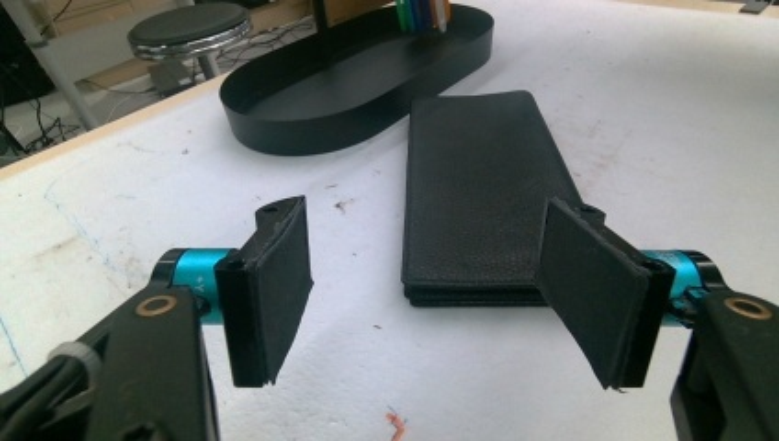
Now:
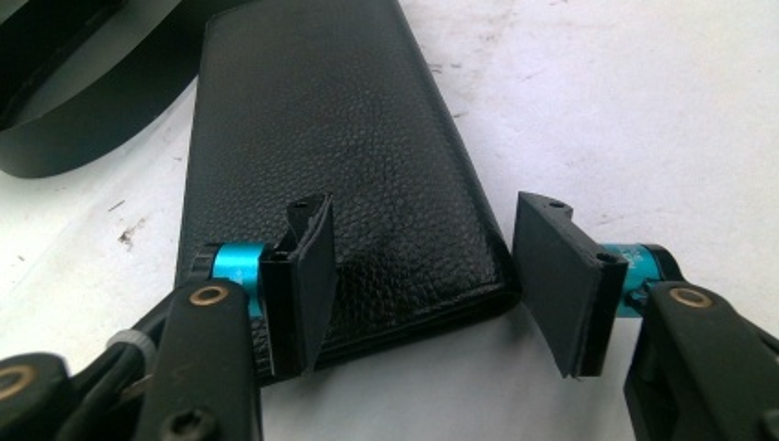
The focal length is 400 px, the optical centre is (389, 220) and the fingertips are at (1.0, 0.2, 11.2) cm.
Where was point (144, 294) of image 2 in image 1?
[356, 241]
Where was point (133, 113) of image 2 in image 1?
[340, 136]
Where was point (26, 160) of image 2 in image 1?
[256, 140]
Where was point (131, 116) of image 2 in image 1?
[339, 138]
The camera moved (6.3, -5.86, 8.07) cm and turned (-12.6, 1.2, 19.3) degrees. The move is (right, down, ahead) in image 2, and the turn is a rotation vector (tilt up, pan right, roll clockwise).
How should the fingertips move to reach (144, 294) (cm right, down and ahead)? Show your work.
Match in image 1: (356, 241)
Lens distortion: small
Corrected for the turn = (356, 241) rotated by (12.6, -1.2, -19.3) degrees = (341, 165)
Shift in x = 341 - 144 = 197 px
Pixels from centre = 341 - 389 = -48 px
Depth = (focal length * move right - pixels from centre * move ahead) / shift = (400 * 6.3 - (-48) * 8.07) / 197 = (2520 - (-387.36)) / 197 = 2907.36 / 197 = 14.8 cm
Right of the camera = (x - centre x) * depth / focal length = (144 - 389) * 14.8 / 400 = -9.1 cm
Down from the camera = (y - centre y) * depth / focal length = (294 - 220) * 14.8 / 400 = 2.7 cm
From the fingertips = (right, down, depth) - fingertips = (-9.1, 2.7, 14.8) - (1.0, 0.2, 11.2) = (-10.1, 2.5, 3.6) cm
Would the fingertips close on that exact spot? no
